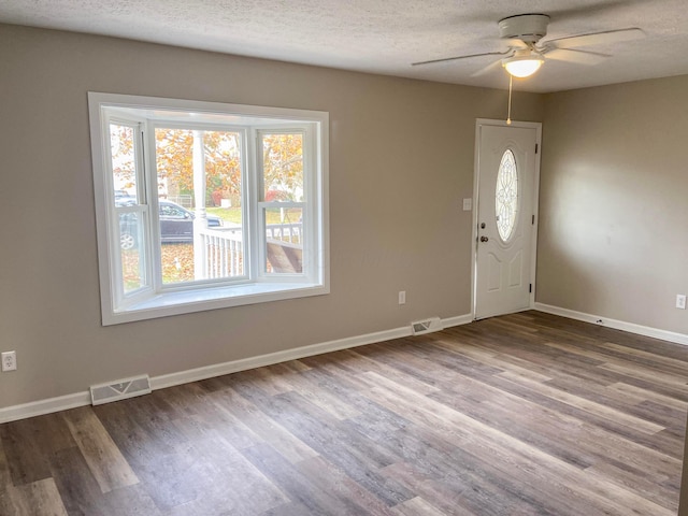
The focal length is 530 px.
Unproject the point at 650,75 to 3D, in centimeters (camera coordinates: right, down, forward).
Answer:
(268, -159, 464)

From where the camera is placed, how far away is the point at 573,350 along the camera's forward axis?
4574mm

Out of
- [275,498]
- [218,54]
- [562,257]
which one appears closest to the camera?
[275,498]

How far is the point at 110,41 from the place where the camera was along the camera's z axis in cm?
332

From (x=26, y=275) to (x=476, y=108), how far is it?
13.4 feet

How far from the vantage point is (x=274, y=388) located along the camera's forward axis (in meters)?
3.74

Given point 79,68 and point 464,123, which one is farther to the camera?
point 464,123

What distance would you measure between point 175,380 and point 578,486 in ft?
8.73

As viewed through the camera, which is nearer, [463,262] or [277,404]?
[277,404]

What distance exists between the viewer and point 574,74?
4555 mm

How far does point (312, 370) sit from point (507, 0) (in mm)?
2811

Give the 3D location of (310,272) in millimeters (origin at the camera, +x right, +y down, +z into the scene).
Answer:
(-292, 125, 4566)

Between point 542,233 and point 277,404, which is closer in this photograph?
point 277,404

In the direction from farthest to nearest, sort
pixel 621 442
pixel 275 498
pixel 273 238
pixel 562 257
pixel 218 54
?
pixel 562 257
pixel 273 238
pixel 218 54
pixel 621 442
pixel 275 498

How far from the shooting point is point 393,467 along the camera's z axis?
273 centimetres

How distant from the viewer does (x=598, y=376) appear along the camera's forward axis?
397 cm

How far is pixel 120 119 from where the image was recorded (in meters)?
3.68

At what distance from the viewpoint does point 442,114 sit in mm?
4973

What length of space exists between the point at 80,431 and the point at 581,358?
147 inches

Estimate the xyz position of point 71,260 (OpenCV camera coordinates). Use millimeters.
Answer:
(-1716, 17, 3338)

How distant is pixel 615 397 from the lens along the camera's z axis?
360cm

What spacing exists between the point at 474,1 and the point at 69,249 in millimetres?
2751

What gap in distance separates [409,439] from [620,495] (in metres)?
1.08
